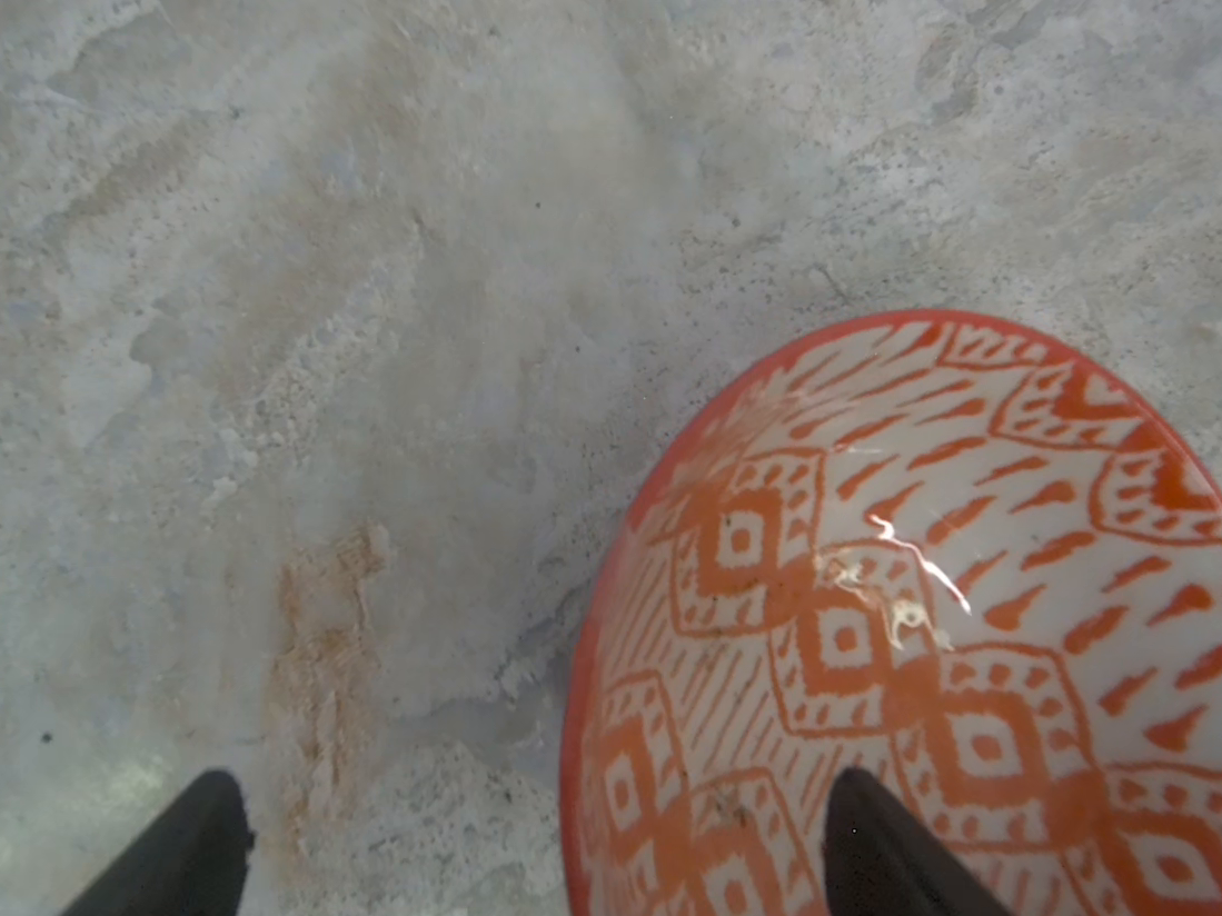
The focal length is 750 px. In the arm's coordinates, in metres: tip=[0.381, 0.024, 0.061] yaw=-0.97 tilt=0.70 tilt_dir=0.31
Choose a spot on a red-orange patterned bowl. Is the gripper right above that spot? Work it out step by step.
Red-orange patterned bowl: at (935, 575)
Spot straight below the gripper: (480, 715)
Offset right in the picture ≈ 0.090 m
Offset up in the picture ≈ 0.023 m
Picture right, in the arm's axes = (cos(yaw), sin(yaw)) = (cos(-0.97), sin(-0.97)) = (0.565, -0.825)
Picture up, in the arm's axes = (-sin(yaw), cos(yaw)) = (0.825, 0.565)
Move = offset right · picture right + offset up · picture up = 0.090 · (0.565, -0.825) + 0.023 · (0.825, 0.565) = (0.070, -0.061) m
Target = tip + move = (0.381, 0.024) + (0.070, -0.061) = (0.451, -0.037) m
Length of the move = √(0.070² + (-0.061)²) = 0.093 m
Lined up (within 0.02 m)? 0.093 ≥ 0.02, so no
